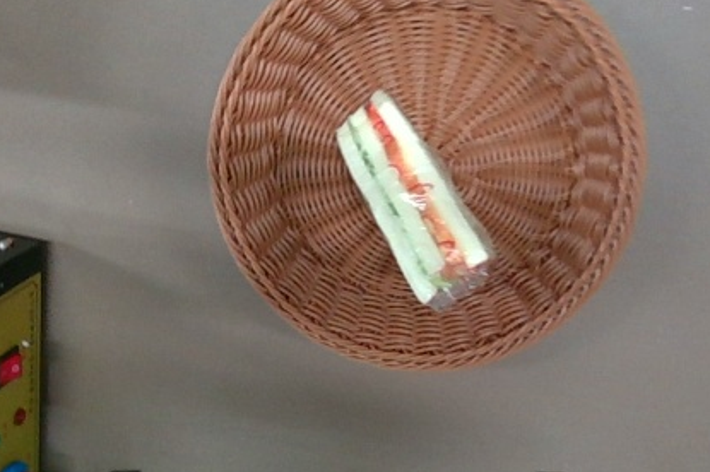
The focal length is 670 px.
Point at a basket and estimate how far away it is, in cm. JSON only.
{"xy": [527, 74], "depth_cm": 46.4}
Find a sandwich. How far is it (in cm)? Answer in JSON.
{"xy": [414, 197], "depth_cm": 41.1}
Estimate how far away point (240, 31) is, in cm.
47.2
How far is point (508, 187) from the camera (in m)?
0.49
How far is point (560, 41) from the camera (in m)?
0.43
